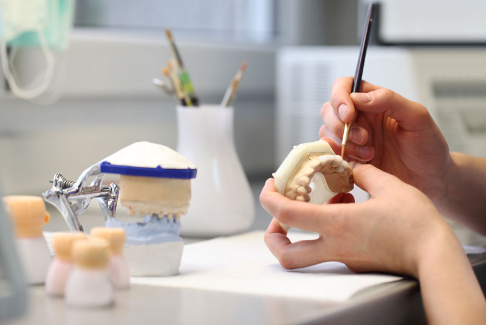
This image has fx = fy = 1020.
the plastic container or the metal clamp in front: The metal clamp
the blue plastic mounting plate vs the paintbrush at pixel (181, 70) farther: The paintbrush
nearer to lens (the surface at (150, 254) / the surface at (448, 16)): The surface at (150, 254)
sensor-to-surface at (67, 117) distance: 150.8 cm
measured depth of the surface at (40, 278): 77.7 cm
the plastic container at pixel (214, 173) to the paintbrush at pixel (181, 70) straight line: 15.4 cm
straight-line distance the metal clamp at pixel (82, 196) to the blue plastic mounting plate at pixel (147, 171): 9.3 cm
